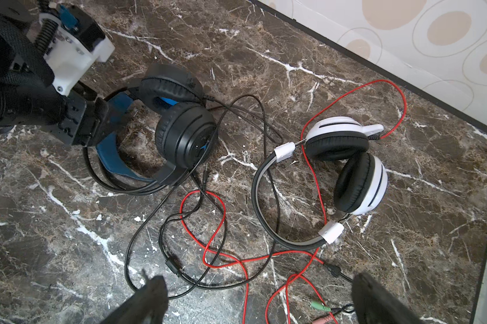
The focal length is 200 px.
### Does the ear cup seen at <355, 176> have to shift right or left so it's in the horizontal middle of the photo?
left

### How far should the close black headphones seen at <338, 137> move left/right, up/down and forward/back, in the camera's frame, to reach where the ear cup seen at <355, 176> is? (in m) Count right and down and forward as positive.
+0.025, +0.055, -0.004

